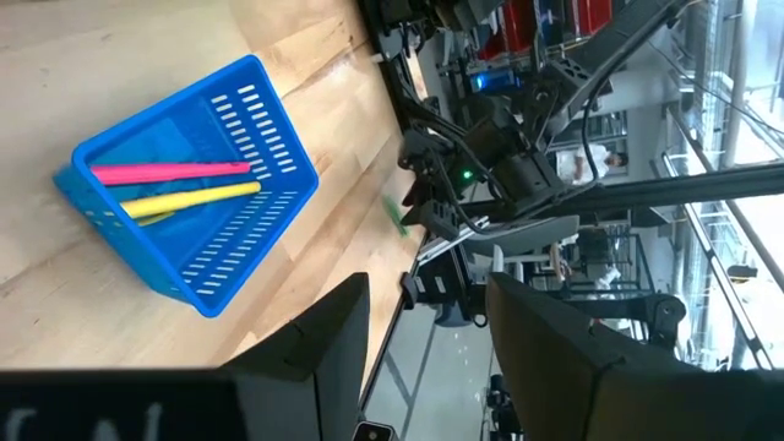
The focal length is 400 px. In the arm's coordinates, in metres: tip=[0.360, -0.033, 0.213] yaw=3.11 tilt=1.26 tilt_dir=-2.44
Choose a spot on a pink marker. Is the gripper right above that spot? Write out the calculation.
Pink marker: pixel (140, 173)
Where the gripper would land: (4, 324)
Offset right in the image ≈ 0.031 m
Offset up in the image ≈ 0.092 m
Image right, in the arm's axes = (cos(yaw), sin(yaw)) = (cos(3.11), sin(3.11)) = (-1.000, 0.032)
Image up, in the arm's axes = (-sin(yaw), cos(yaw)) = (-0.032, -1.000)
Move = offset right * image right + offset up * image up = 0.031 * (-1.000, 0.032) + 0.092 * (-0.032, -1.000) = (-0.034, -0.091) m
Goal = tip + move = (0.360, -0.033) + (-0.034, -0.091) = (0.326, -0.124) m
Distance to move = sqrt((-0.034)^2 + (-0.091)^2) = 0.097 m
Lined up (within 0.02 m)? 0.097 >= 0.02, so no
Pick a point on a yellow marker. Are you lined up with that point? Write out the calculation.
Yellow marker: pixel (142, 207)
Where the gripper would land: (4, 324)
Offset right in the image ≈ 0.040 m
Offset up in the image ≈ 0.073 m
Image right, in the arm's axes = (cos(yaw), sin(yaw)) = (cos(3.11), sin(3.11)) = (-1.000, 0.032)
Image up, in the arm's axes = (-sin(yaw), cos(yaw)) = (-0.032, -1.000)
Move = offset right * image right + offset up * image up = 0.040 * (-1.000, 0.032) + 0.073 * (-0.032, -1.000) = (-0.042, -0.072) m
Goal = tip + move = (0.360, -0.033) + (-0.042, -0.072) = (0.318, -0.105) m
Distance to move = sqrt((-0.042)^2 + (-0.072)^2) = 0.083 m
Lined up (within 0.02 m)? 0.083 >= 0.02, so no
